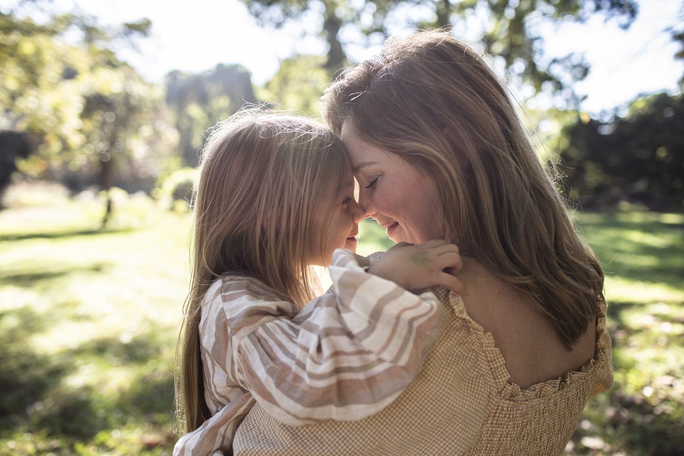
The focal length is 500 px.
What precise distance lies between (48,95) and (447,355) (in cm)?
699

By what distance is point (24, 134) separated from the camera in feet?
63.4

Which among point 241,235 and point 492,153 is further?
point 241,235

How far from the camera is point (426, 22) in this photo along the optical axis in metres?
8.30

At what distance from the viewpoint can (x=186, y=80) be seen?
2516 centimetres

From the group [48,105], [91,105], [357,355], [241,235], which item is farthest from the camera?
[91,105]

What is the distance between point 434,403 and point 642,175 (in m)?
20.9

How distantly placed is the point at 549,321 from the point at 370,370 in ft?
1.99

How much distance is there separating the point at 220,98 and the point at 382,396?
24.2m

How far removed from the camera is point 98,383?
477 cm

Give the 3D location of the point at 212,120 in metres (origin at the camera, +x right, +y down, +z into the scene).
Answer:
(-6.19, -5.18, 23.92)

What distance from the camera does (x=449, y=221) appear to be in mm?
1497

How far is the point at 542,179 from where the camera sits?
1633mm

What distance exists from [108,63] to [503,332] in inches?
312

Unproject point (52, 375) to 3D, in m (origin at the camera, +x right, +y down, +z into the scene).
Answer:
(-2.88, 1.47, 4.96)

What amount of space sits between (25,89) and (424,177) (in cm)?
654

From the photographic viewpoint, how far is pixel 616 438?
3.82 metres

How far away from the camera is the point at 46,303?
746 cm

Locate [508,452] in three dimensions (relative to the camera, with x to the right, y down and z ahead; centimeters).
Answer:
(44, 59, 131)

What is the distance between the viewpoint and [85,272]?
9578mm

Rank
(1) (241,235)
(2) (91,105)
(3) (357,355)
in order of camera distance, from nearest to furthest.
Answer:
(3) (357,355), (1) (241,235), (2) (91,105)

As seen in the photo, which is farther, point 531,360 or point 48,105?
point 48,105

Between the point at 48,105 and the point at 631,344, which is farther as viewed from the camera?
the point at 48,105
